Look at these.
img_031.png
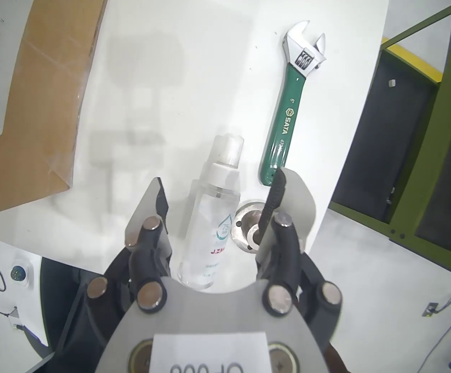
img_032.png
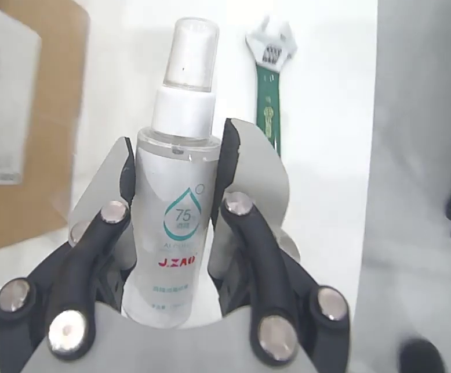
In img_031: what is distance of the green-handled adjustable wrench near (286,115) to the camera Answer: 15.6 cm
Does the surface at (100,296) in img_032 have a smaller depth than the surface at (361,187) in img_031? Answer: yes
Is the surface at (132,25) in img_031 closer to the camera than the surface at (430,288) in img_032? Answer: yes
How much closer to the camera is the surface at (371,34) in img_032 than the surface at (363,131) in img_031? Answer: 43.9 cm
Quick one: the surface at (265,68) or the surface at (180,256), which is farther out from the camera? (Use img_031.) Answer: the surface at (180,256)
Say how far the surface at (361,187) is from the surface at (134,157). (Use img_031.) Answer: 84.8 cm
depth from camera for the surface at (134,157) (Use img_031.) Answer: 16.7 cm
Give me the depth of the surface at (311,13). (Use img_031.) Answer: 14.7 cm
